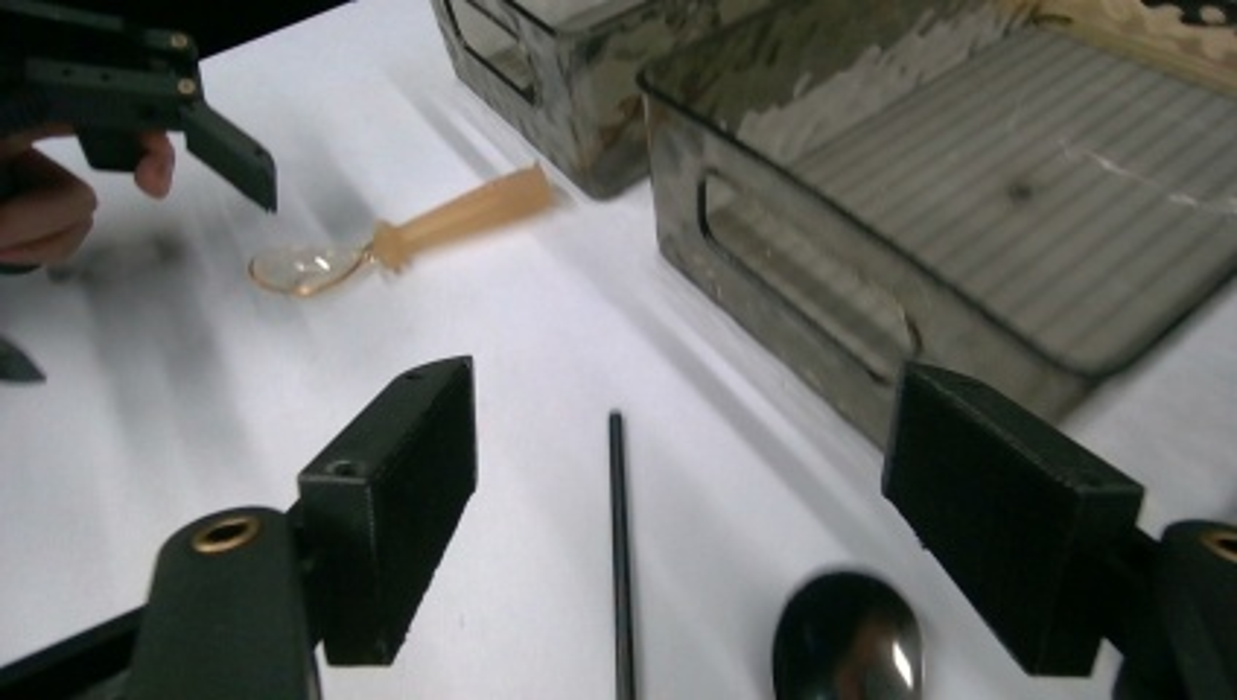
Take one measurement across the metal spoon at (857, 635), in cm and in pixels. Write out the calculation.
True span ~ 3.4 cm
Edges: (777, 635), (920, 635)
Span in the image = 920 - 777 = 143 px
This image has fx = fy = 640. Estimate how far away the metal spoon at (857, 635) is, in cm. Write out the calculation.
Distance from the camera = focal length * true span / span in the image = 640 * 3.4 / 143 = 15.2 cm
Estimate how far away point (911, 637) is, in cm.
15.2
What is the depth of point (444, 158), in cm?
31.6
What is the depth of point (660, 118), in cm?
19.7
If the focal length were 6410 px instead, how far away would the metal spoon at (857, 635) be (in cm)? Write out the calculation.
Distance from the camera = focal length * true span / span in the image = 6410 * 3.4 / 143 = 152.4 cm
